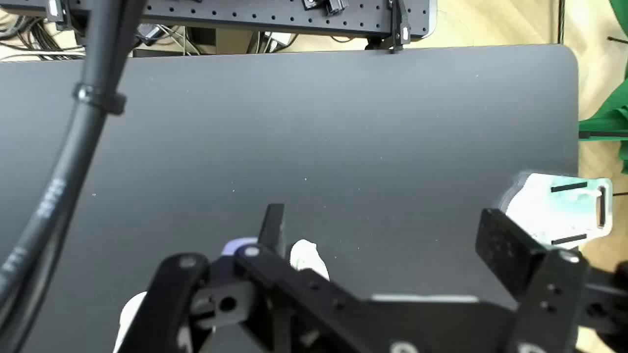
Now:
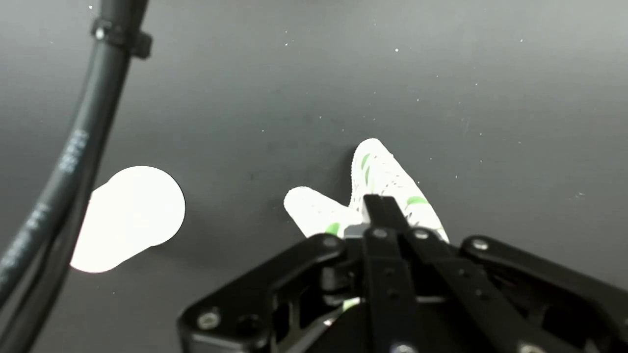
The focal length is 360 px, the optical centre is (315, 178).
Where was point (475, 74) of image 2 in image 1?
[357, 183]
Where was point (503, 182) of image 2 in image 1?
[388, 244]
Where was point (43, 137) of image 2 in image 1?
[70, 288]
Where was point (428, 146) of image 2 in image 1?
[337, 233]
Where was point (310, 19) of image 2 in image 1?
[246, 171]
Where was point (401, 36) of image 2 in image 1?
[306, 170]
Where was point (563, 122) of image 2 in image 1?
[417, 200]
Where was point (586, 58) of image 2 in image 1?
[421, 159]
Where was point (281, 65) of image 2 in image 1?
[232, 204]
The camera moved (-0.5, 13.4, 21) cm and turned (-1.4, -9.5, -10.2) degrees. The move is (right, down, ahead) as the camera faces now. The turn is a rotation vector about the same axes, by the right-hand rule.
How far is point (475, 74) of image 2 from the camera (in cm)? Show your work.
In image 1: (357, 183)
Lens distortion: small
Corrected for the turn = (357, 183) rotated by (1.4, 9.5, 10.2) degrees = (418, 187)
Parallax in y = 187 - 74 = 113 px
Pixels from centre = 187 - 178 = 9 px
Depth = (focal length × move down - pixels from centre × move ahead) / parallax = (360 × 13.4 - 9 × 21) / 113 = (4824 - 189) / 113 = 4635 / 113 = 41.0 cm
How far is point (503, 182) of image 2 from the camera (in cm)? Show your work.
In image 1: (388, 244)
Lens distortion: small
Corrected for the turn = (388, 244) rotated by (1.4, 9.5, 10.2) degrees = (439, 256)
Parallax in y = 256 - 182 = 74 px
Pixels from centre = 256 - 178 = 78 px
Depth = (focal length × move down - pixels from centre × move ahead) / parallax = (360 × 13.4 - 78 × 21) / 74 = (4824 - 1638) / 74 = 3186 / 74 = 43.1 cm
